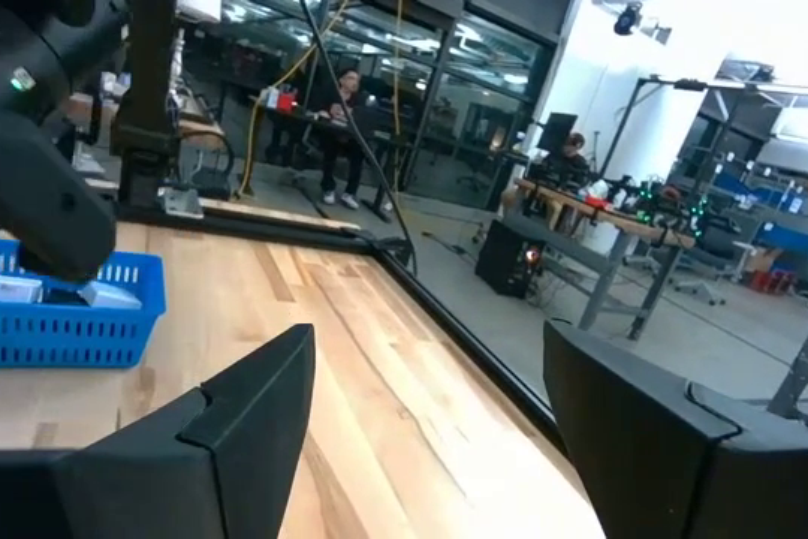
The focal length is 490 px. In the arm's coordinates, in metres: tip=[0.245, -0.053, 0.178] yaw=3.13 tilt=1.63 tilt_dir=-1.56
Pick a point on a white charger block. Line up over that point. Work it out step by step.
White charger block: pixel (2, 289)
Going straight down, the gripper lands: below the picture
Error right in the picture ≈ -0.271 m
Error up in the picture ≈ 0.232 m
Picture right, in the arm's axes = (cos(yaw), sin(yaw)) = (cos(3.13), sin(3.13)) = (-1.000, 0.012)
Picture up, in the arm's axes = (-sin(yaw), cos(yaw)) = (-0.012, -1.000)
Move = error right × picture right + error up × picture up = -0.271 × (-1.000, 0.012) + 0.232 × (-0.012, -1.000) = (0.268, -0.235) m
Target = tip + move = (0.245, -0.053) + (0.268, -0.235) = (0.513, -0.288) m
Distance to move = √(0.268² + (-0.235)²) = 0.356 m
Lined up before moving (within 0.02 m)? 0.356 ≥ 0.02, so no
